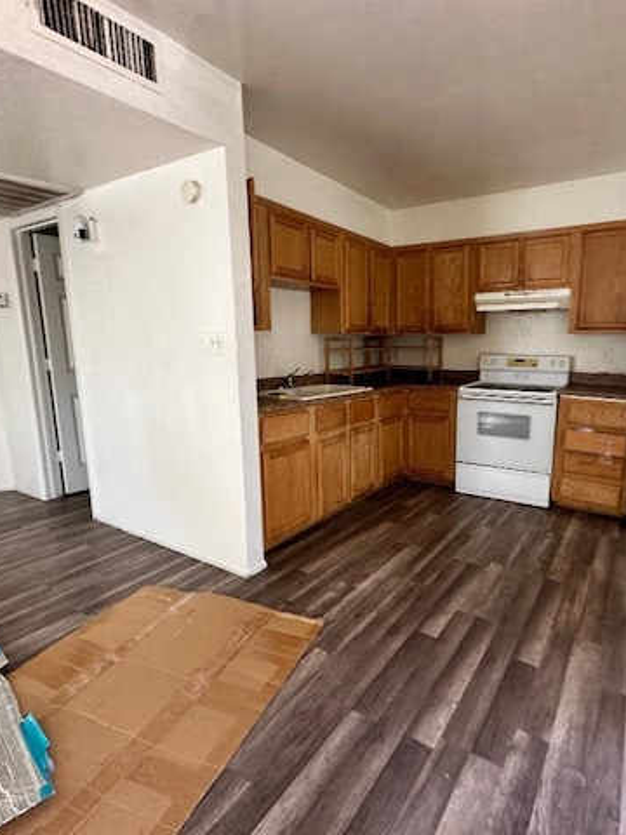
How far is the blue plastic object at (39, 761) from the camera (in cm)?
146.5
